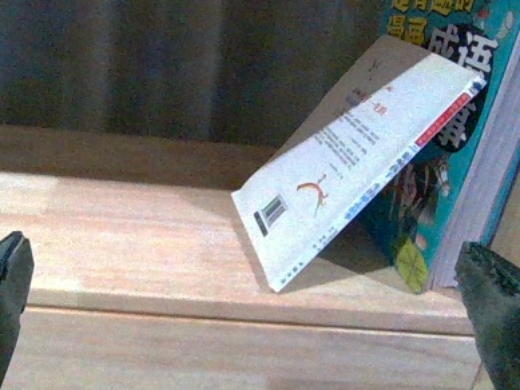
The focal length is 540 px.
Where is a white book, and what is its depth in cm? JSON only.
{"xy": [401, 91], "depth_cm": 39.8}
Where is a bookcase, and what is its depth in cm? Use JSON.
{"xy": [161, 347], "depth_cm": 39.2}
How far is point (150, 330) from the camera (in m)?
0.387
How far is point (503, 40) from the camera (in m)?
0.333
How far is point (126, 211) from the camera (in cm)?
49.3
